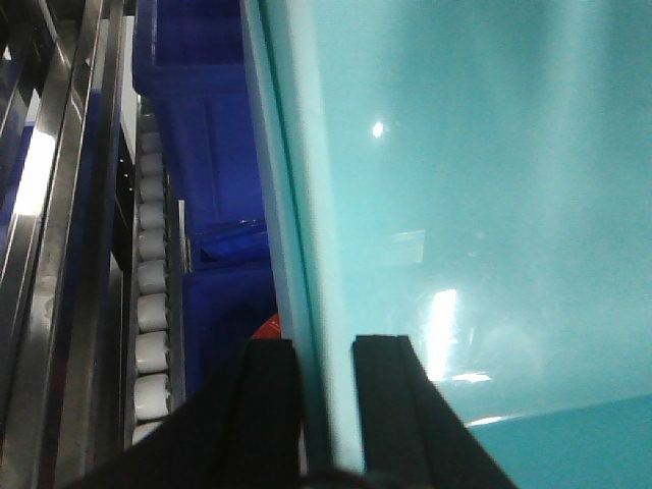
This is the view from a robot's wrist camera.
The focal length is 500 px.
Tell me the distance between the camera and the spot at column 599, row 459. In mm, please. 220
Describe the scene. Two dark gripper fingers reach in from the bottom, around the rim of a large, smooth turquoise container that fills the right side. To the left are blue plastic surfaces, a column of white rollers and shiny metal rails. A bit of something red shows near the gripper.
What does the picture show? A dark gripper at the edge of a turquoise plastic container, with blue plastic, white rollers and metal rails beside it.
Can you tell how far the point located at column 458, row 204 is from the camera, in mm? 236
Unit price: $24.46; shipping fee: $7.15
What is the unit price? $24.46
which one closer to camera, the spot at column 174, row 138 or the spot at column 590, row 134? spot at column 590, row 134
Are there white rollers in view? Yes, on the left.
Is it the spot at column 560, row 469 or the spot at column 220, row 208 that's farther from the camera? spot at column 220, row 208
